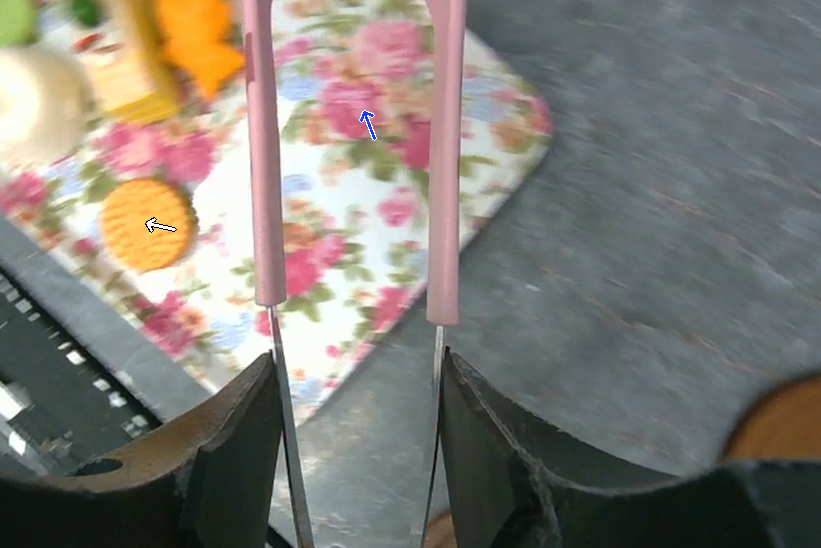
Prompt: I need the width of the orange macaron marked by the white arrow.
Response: 50 mm

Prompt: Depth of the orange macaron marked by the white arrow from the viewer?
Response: 275 mm

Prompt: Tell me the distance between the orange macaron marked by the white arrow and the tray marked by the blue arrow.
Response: 123 mm

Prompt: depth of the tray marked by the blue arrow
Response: 269 mm

